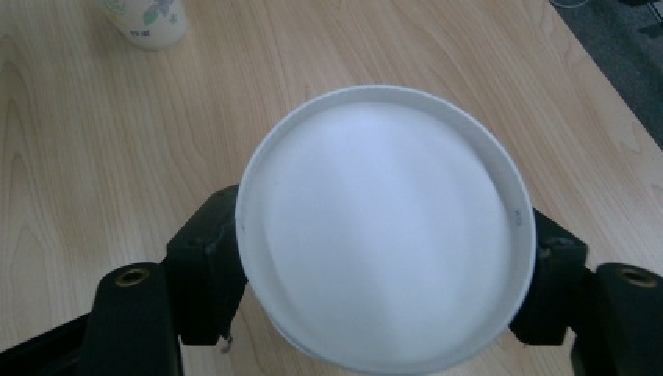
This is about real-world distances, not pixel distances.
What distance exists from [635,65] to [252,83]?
4.472 ft

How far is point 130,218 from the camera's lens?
24.0 cm

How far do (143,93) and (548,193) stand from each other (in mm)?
327

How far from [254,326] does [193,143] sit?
142 millimetres

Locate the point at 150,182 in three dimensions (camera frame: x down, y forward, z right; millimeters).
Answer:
(-4, 250, -132)

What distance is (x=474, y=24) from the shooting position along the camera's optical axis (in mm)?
306

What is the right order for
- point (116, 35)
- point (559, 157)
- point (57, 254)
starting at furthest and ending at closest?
point (116, 35)
point (559, 157)
point (57, 254)

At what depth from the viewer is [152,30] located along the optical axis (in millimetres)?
267

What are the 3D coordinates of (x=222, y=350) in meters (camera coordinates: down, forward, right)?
(0.103, 0.215, -0.068)

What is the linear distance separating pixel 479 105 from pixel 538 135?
0.052m

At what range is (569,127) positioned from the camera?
274mm

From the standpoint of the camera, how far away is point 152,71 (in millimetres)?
281

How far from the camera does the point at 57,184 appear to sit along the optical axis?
247 millimetres

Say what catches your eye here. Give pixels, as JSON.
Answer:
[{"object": "upturned cup", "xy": [387, 227]}]

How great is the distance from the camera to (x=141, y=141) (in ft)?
0.852

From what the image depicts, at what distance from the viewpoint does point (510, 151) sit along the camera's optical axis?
0.873ft

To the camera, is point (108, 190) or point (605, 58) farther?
point (605, 58)

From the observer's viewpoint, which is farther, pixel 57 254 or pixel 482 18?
pixel 482 18
